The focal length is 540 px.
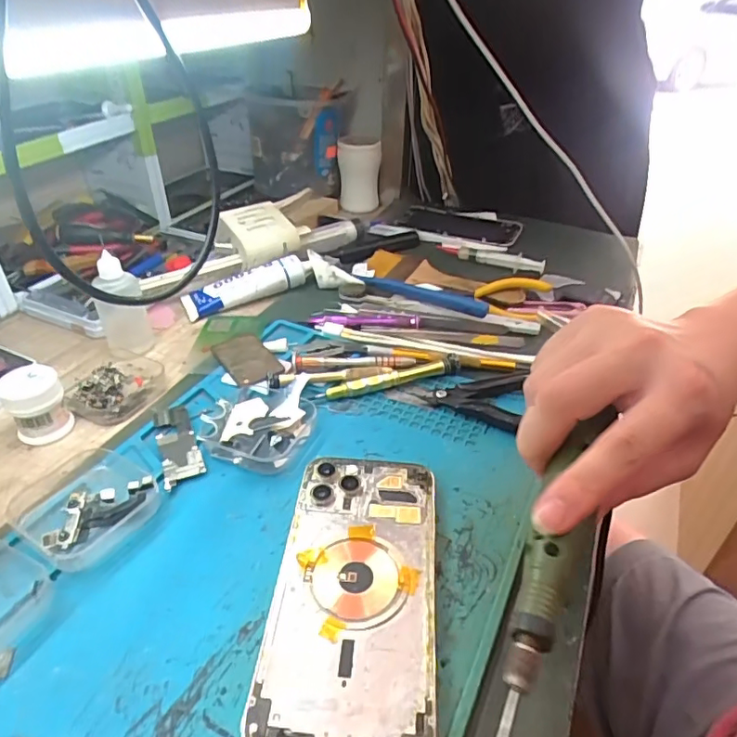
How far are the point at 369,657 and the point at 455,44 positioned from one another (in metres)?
0.448

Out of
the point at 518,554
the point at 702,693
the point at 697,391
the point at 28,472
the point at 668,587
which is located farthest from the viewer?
the point at 668,587

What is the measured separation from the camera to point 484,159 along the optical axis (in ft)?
2.162

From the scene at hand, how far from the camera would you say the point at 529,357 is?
433 mm

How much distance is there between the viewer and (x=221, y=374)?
1.340ft

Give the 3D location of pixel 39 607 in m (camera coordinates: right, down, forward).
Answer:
(-0.156, 0.114, 0.258)

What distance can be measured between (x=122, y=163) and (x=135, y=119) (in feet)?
0.217

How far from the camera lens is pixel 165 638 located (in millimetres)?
254

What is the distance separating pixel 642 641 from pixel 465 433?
1.119ft

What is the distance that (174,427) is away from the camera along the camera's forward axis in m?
0.361

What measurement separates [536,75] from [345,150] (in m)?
0.263

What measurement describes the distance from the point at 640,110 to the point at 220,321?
1.857 feet

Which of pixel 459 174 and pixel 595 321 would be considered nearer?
pixel 595 321

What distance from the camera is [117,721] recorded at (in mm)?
226

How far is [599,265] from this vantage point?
579 mm

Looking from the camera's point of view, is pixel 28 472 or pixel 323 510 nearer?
pixel 323 510

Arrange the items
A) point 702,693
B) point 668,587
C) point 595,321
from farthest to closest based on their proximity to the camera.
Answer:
point 668,587 > point 702,693 > point 595,321

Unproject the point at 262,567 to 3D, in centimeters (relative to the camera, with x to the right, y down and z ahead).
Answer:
(-5.6, 10.4, 28.5)

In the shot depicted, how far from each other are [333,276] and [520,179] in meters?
0.334

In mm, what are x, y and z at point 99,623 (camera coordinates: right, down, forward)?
(-127, 120, 257)

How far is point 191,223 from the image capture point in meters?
0.630

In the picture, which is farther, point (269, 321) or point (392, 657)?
point (269, 321)

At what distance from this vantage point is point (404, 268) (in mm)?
547
